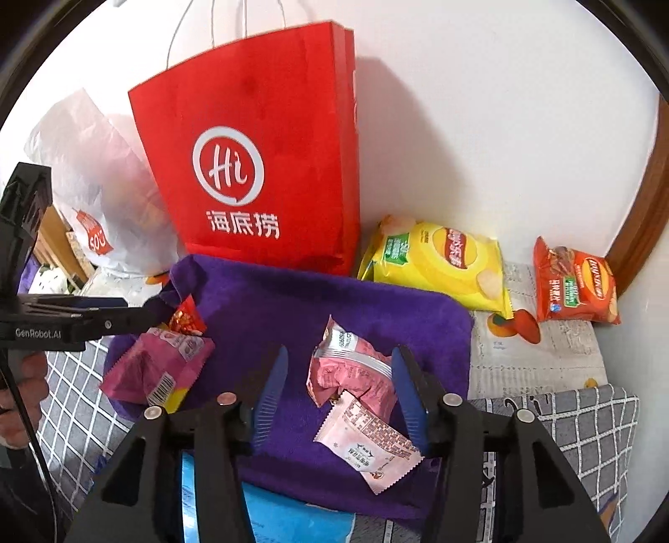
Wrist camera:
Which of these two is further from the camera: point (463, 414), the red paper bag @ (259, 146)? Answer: The red paper bag @ (259, 146)
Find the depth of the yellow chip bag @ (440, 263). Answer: Around 271 mm
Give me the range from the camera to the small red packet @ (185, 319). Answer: Around 227 mm
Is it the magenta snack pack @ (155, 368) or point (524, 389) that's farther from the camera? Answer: Point (524, 389)
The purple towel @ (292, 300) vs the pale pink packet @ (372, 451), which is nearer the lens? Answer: The pale pink packet
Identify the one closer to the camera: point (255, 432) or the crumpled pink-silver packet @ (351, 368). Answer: Point (255, 432)
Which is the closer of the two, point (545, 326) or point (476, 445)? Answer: Point (476, 445)
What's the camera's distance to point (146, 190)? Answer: Around 261 mm
